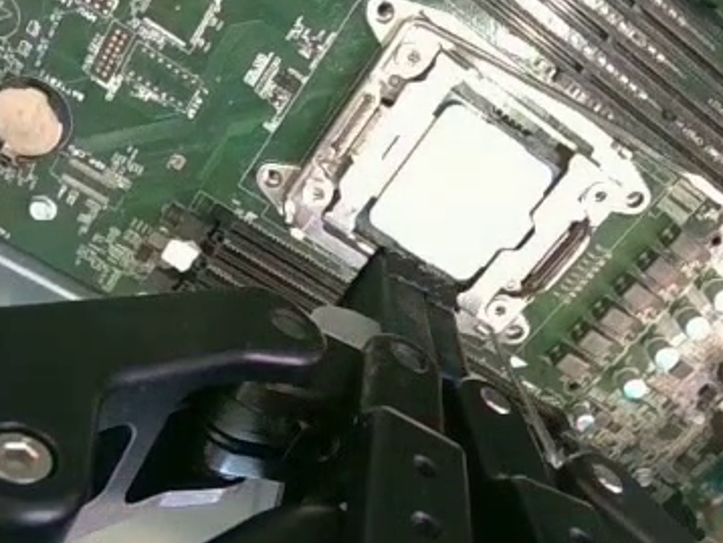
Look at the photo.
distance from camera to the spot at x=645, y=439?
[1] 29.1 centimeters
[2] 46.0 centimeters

[1] 29.1 centimeters

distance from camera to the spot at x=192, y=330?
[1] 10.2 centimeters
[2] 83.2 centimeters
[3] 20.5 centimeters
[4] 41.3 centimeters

[1] 10.2 centimeters

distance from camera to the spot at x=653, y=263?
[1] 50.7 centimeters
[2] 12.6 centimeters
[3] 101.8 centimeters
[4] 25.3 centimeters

[4] 25.3 centimeters

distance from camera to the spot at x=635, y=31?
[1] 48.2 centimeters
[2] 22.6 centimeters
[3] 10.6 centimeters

[2] 22.6 centimeters

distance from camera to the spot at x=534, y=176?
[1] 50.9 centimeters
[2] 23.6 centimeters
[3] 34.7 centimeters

[2] 23.6 centimeters

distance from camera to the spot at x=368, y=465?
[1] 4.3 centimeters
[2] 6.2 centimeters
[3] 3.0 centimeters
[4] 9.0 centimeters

[4] 9.0 centimeters

